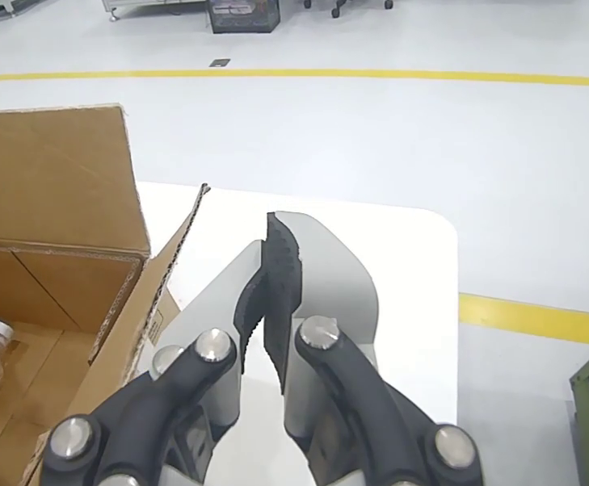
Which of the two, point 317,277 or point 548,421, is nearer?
point 317,277

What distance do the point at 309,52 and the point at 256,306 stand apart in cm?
265.3

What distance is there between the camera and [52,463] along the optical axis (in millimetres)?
64

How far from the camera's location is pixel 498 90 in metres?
1.99

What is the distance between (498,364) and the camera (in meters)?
1.06

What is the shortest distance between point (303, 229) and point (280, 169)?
1581mm

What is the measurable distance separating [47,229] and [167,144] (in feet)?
5.49

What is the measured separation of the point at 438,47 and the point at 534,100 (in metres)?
0.75

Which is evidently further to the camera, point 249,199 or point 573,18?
point 573,18

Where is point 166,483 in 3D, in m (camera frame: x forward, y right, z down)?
(0.061, -0.021, 0.040)

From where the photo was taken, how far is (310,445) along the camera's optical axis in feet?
0.31

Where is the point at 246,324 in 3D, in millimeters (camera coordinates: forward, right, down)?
(105, -15, 23)

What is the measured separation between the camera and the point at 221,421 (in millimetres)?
90

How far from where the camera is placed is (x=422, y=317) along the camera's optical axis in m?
0.44

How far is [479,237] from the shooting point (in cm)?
135.7

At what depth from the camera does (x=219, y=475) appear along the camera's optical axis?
346mm

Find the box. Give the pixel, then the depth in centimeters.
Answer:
(5, 178), 31.3 centimeters

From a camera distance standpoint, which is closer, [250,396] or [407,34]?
[250,396]
